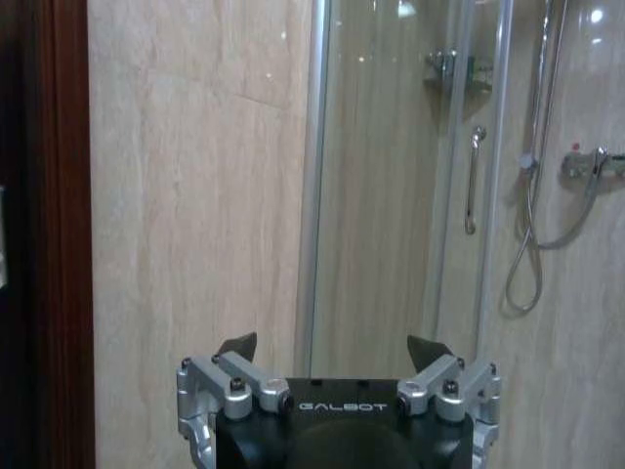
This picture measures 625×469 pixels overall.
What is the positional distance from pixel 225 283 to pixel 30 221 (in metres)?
0.350

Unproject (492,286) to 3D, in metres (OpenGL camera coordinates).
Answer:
(0.674, -0.137, -1.210)

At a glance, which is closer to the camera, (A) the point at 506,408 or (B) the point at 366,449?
(B) the point at 366,449

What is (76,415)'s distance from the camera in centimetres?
53.7

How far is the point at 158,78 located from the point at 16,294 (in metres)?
0.377

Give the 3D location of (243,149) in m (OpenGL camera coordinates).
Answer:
(-0.169, 0.154, -0.730)

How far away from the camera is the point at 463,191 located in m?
0.619

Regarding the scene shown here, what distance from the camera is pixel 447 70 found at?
2.092 feet

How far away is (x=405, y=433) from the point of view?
0.119m

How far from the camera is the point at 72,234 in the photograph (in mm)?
506

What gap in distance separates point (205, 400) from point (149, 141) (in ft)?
1.777

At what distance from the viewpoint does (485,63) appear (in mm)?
599

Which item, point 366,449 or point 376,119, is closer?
point 366,449

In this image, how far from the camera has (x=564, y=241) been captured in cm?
113.9

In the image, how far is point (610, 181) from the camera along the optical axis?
3.498 ft

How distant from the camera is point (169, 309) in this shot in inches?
25.51

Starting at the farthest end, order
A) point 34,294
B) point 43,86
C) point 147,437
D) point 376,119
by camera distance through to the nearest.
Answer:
1. point 376,119
2. point 147,437
3. point 34,294
4. point 43,86

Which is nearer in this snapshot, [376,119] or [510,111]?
[376,119]

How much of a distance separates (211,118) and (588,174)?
4.073 ft

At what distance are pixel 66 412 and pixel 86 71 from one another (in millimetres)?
422

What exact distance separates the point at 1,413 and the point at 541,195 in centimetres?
157.8

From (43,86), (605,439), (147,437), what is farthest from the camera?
(605,439)

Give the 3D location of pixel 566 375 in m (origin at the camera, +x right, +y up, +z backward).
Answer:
(0.895, -0.366, -1.126)
